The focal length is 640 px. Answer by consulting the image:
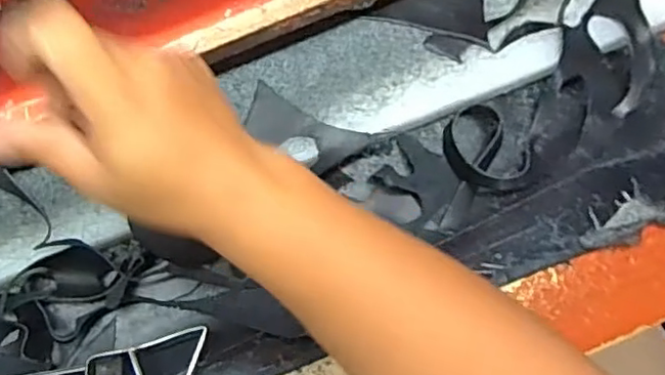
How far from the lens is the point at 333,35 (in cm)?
54.4

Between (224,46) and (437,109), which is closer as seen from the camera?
(224,46)

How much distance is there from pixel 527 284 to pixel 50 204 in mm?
379

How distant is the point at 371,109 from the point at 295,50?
7.8 cm

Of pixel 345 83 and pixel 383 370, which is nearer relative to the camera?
pixel 383 370

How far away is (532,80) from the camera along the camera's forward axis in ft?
1.893

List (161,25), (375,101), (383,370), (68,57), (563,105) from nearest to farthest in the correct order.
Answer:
(68,57)
(383,370)
(161,25)
(375,101)
(563,105)

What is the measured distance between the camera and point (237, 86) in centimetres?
51.7

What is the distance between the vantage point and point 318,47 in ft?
1.767

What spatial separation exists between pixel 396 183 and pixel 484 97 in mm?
99

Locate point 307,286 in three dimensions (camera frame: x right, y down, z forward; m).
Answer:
(-0.014, 0.049, 0.315)

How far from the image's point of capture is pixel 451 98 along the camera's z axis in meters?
0.551

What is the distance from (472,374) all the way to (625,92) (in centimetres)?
37.3

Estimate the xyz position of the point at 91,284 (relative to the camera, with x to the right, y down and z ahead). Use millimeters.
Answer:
(-189, 75, 471)

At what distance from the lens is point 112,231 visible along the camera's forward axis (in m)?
0.470

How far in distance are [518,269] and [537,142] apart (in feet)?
0.392

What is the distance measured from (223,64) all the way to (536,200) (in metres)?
0.275

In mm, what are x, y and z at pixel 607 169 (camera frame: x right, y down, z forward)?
(216, -12, 578)

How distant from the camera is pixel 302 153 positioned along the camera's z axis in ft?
1.675

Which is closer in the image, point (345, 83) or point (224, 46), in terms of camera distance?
point (224, 46)

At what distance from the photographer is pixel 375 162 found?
1.832 feet

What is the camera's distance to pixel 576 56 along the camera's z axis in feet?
1.897

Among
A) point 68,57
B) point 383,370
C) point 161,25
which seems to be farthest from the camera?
point 161,25
